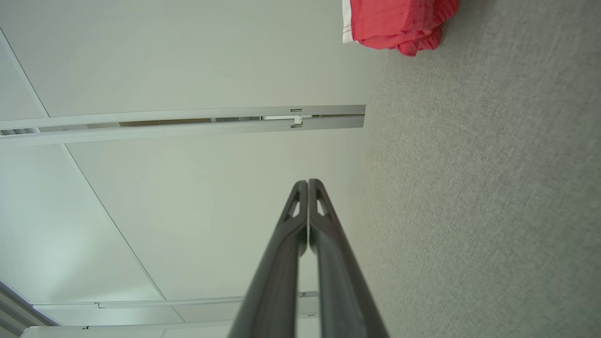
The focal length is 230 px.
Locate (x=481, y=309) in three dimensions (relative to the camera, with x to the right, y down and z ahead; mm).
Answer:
(130, 101, 160)

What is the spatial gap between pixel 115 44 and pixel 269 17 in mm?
418

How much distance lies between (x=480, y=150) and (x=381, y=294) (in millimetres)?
265

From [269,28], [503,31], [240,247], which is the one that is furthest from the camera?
[240,247]

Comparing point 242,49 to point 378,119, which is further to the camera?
point 242,49

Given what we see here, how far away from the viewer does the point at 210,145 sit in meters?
0.772

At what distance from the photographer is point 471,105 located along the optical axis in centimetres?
16.2

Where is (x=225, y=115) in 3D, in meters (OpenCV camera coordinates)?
(-0.230, -0.163, 0.719)

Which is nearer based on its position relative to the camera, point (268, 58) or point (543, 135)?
point (543, 135)

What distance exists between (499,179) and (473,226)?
0.042 metres

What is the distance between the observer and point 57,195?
2.692ft

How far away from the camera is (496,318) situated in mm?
148

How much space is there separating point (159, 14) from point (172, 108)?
0.247 m

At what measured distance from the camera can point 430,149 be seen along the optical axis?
0.209m

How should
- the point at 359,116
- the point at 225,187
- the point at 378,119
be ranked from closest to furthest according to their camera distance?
the point at 378,119
the point at 359,116
the point at 225,187

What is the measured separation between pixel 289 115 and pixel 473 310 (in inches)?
25.38

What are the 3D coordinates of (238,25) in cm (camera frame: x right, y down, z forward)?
(-15.8, -37.0, 59.6)

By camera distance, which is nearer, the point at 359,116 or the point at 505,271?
the point at 505,271

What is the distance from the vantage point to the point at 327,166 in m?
0.833

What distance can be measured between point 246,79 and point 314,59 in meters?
0.202

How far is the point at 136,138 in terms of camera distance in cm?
74.8

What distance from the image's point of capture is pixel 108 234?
942 millimetres

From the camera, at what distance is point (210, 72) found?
65.3 cm
